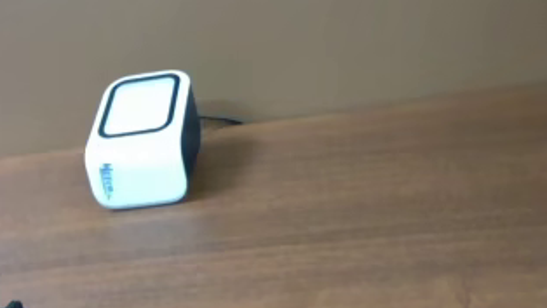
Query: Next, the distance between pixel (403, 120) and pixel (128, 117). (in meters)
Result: Around 0.274 meters
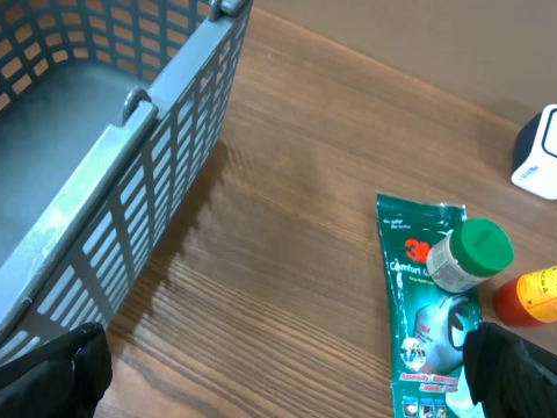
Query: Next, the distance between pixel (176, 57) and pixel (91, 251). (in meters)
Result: Around 0.122 meters
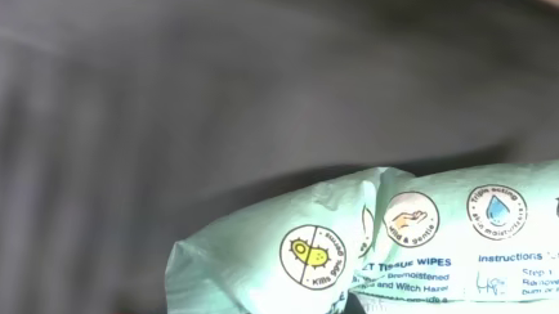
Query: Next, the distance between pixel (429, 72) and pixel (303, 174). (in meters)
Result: Around 0.052 meters
